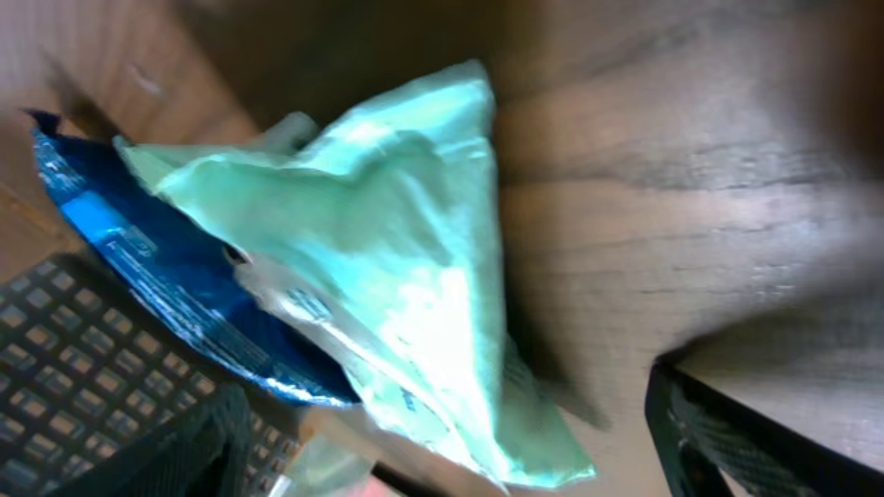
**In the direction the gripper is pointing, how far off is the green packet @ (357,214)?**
0.6 cm

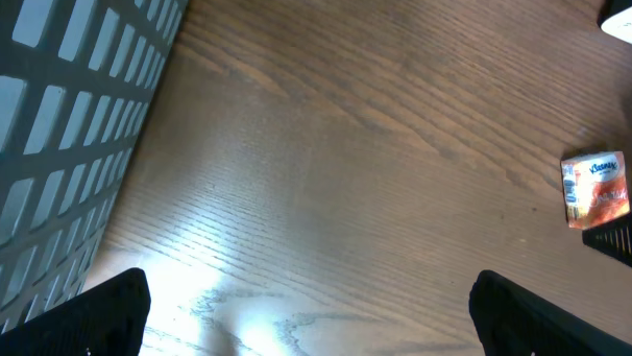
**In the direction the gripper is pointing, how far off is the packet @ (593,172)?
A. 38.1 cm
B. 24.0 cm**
B. 24.0 cm

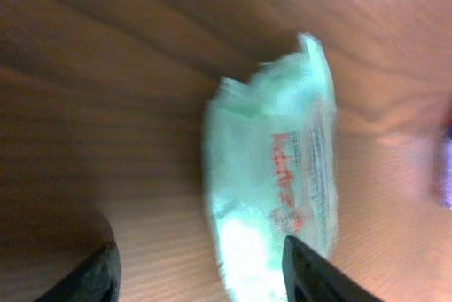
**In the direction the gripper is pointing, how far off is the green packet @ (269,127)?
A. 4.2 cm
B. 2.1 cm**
A. 4.2 cm

